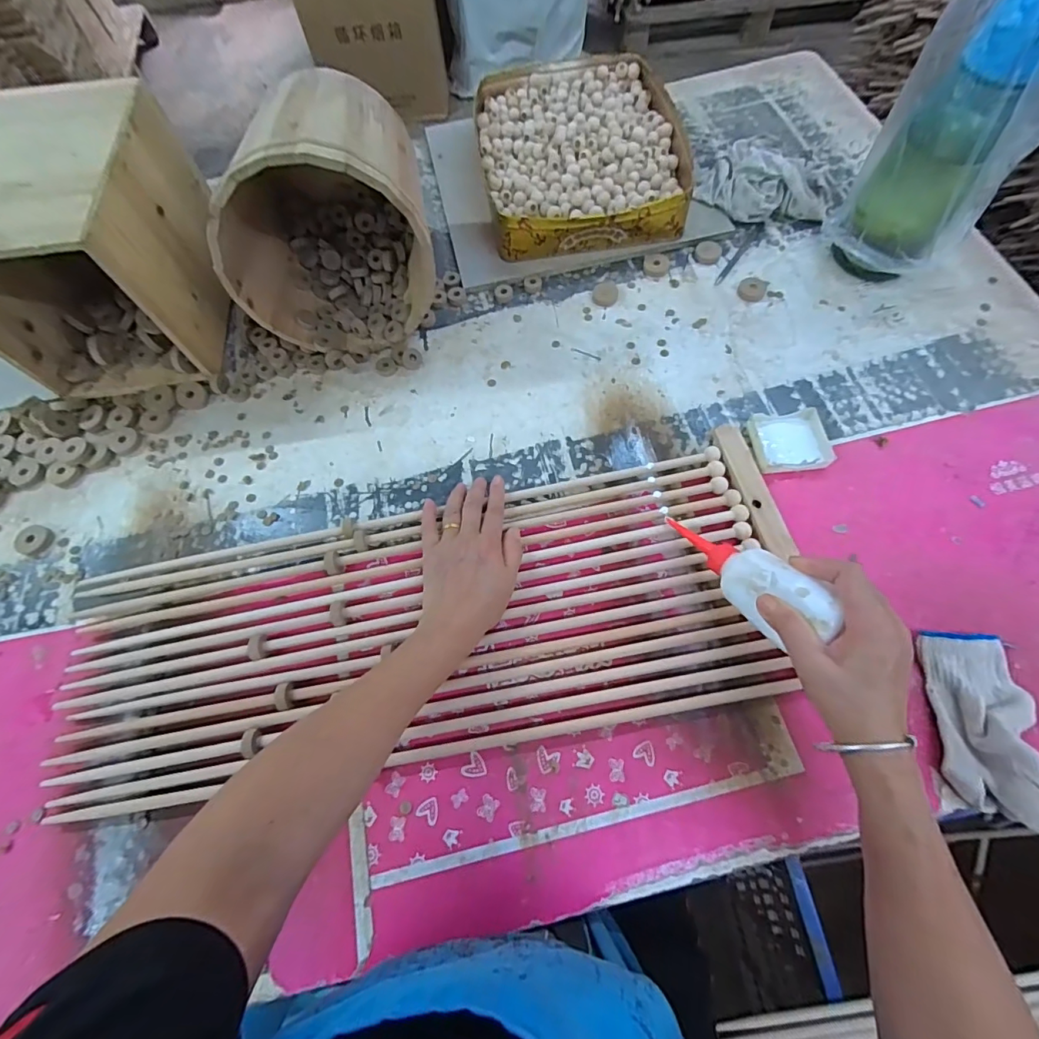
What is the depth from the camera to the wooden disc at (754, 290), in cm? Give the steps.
Edge pixels: (736, 290), (767, 290)
Real size across the view: about 4.2 cm
Apparent size = 767 - 736 = 31 px
Focal length: about 470 px
Distance from the camera = focal length * real size / apparent size = 470 * 4.2 / 31 = 63.7 cm
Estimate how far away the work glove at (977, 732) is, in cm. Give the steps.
Edge pixels: (978, 635), (1016, 823)
Real size across the view: about 16.5 cm
Apparent size = sqrt((1016 - 978)^2 + (823 - 635)^2) = 192 px
Distance from the camera = focal length * real size / apparent size = 470 * 16.5 / 192 = 40.4 cm
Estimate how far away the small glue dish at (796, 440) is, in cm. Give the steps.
Edge pixels: (751, 447), (827, 436)
Real size across the view: about 8.7 cm
Apparent size = sqrt((827 - 751)^2 + (447 - 436)^2) = 77 px
Distance from the camera = focal length * real size / apparent size = 470 * 8.7 / 77 = 53.1 cm
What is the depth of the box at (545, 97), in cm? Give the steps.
Edge pixels: (483, 170), (688, 142)
Real size across the view: about 31.9 cm
Apparent size = sqrt((688 - 483)^2 + (170 - 142)^2) = 207 px
Distance from the camera = focal length * real size / apparent size = 470 * 31.9 / 207 = 72.4 cm
